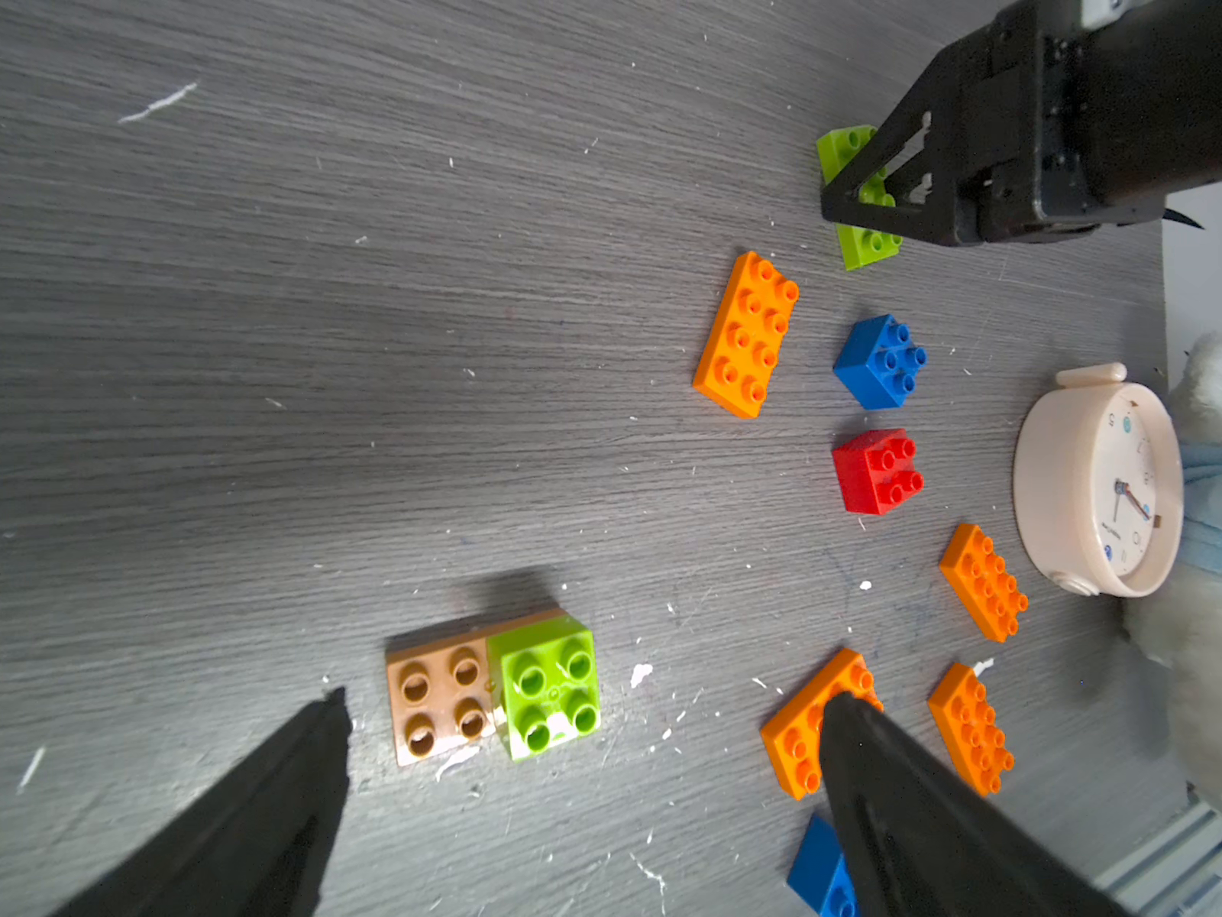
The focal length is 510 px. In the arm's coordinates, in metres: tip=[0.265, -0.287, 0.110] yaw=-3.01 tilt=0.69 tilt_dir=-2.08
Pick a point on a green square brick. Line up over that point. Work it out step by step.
Green square brick: at (547, 688)
Spot straight below the gripper: (456, 613)
Offset right in the image ≈ 0.022 m
Offset up in the image ≈ -0.018 m
Image right, in the arm's axes = (cos(yaw), sin(yaw)) = (cos(-3.01), sin(-3.01)) = (-0.991, -0.131)
Image up, in the arm's axes = (-sin(yaw), cos(yaw)) = (0.131, -0.991)
Move = offset right * image right + offset up * image up = 0.022 * (-0.991, -0.131) + (-0.018) * (0.131, -0.991) = (-0.024, 0.015) m
New position = tip + move = (0.265, -0.287) + (-0.024, 0.015) = (0.241, -0.272) m
Distance to move = sqrt((-0.024)^2 + 0.015^2) = 0.028 m
Already lined up (within 0.02 m)? 0.028 >= 0.02, so no
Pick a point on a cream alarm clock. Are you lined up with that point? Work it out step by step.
Cream alarm clock: at (1100, 484)
Spot straight below the gripper: (456, 613)
Offset right in the image ≈ 0.381 m
Offset up in the image ≈ 0.039 m
Image right, in the arm's axes = (cos(yaw), sin(yaw)) = (cos(-3.01), sin(-3.01)) = (-0.991, -0.131)
Image up, in the arm's axes = (-sin(yaw), cos(yaw)) = (0.131, -0.991)
Move = offset right * image right + offset up * image up = 0.381 * (-0.991, -0.131) + 0.039 * (0.131, -0.991) = (-0.372, -0.089) m
New position = tip + move = (0.265, -0.287) + (-0.372, -0.089) = (-0.107, -0.376) m
Distance to move = sqrt((-0.372)^2 + (-0.089)^2) = 0.382 m
Lined up (within 0.02 m)? 0.382 >= 0.02, so no
